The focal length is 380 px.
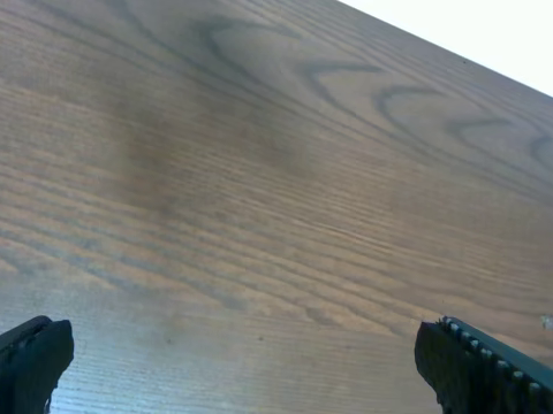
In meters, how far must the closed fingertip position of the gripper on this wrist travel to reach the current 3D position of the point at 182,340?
0.23

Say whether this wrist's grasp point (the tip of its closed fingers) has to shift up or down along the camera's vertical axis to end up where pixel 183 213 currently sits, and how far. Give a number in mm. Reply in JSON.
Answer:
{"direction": "up", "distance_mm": 28}

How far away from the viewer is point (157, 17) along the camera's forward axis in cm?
34.0

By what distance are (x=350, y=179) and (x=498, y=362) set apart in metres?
0.33

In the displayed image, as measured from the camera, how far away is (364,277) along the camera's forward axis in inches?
14.94

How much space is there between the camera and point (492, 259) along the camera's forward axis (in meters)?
0.45

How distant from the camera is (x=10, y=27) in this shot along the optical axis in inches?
11.38

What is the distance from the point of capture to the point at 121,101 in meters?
0.31

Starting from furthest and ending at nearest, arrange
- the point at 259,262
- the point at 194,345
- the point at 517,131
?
1. the point at 517,131
2. the point at 259,262
3. the point at 194,345

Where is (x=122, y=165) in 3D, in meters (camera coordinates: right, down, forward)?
(-0.130, -0.035, 0.306)

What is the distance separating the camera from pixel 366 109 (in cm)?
41.7

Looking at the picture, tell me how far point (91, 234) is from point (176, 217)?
0.07 metres

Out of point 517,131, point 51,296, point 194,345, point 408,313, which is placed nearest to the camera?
point 51,296

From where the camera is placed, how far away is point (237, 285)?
1.074ft

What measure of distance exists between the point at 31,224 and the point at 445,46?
1.634ft

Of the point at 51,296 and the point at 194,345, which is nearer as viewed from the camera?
the point at 51,296

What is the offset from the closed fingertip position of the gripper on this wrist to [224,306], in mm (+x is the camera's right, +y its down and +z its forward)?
(-37, 52, 225)

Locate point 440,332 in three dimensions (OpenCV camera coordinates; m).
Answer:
(0.040, 0.031, 0.095)

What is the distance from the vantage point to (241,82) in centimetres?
36.3

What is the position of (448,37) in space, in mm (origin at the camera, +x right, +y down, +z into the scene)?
(207, -206, 467)

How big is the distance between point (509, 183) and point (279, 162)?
0.31 metres

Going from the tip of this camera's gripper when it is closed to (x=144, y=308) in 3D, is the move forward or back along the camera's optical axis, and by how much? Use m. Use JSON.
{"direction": "forward", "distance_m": 0.199}

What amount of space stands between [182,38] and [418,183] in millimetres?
291

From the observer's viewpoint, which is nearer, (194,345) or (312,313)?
(194,345)

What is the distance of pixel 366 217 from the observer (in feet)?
1.29

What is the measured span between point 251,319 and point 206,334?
4.1 cm

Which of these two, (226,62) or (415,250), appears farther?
(415,250)
